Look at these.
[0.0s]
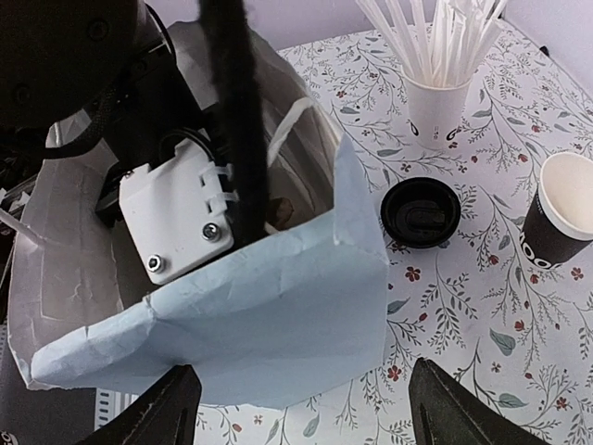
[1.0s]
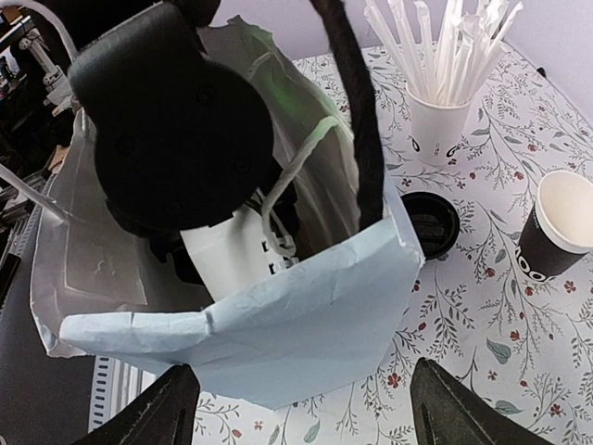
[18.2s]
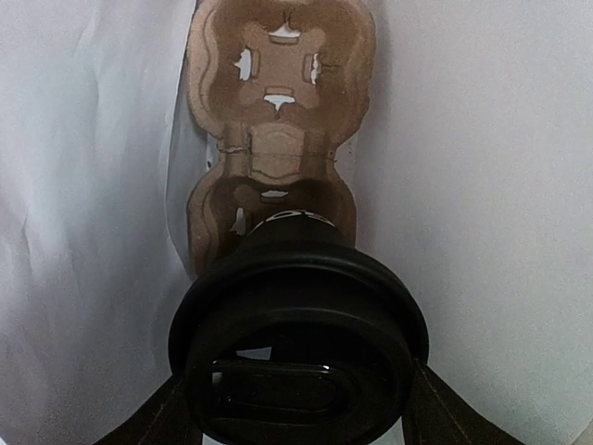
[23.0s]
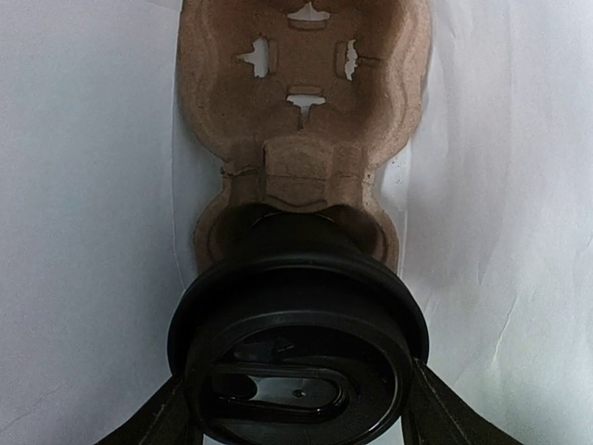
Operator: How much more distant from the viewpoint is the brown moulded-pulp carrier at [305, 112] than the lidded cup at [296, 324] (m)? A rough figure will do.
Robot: 0.06 meters
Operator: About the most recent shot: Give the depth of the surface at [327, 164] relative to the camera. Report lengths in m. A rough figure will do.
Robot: 0.13 meters
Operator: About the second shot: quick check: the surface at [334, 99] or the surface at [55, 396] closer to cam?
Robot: the surface at [55, 396]
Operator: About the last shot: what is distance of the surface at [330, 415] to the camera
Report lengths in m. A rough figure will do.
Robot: 0.09 meters
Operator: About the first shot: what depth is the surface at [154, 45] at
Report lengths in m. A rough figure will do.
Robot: 0.13 meters
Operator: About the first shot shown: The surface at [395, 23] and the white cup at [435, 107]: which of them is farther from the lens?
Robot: the white cup at [435, 107]
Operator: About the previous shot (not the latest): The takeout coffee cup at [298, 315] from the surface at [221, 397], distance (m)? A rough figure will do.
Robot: 0.04 meters
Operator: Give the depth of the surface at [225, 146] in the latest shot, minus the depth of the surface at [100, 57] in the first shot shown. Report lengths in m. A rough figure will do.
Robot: 0.07 meters
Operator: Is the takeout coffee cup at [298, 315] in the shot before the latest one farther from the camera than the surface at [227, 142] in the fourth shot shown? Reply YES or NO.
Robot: NO
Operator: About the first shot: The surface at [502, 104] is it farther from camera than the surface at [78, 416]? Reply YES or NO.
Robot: YES
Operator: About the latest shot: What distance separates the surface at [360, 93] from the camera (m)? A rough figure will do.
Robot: 0.13 meters
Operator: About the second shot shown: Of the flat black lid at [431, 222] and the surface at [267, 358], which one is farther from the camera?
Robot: the flat black lid at [431, 222]
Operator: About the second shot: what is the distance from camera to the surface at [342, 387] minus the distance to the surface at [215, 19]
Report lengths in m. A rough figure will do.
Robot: -0.34 meters
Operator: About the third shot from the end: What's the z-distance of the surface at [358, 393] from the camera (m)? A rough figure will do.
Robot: 0.27 meters
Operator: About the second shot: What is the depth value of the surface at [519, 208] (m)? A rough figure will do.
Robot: 0.34 meters
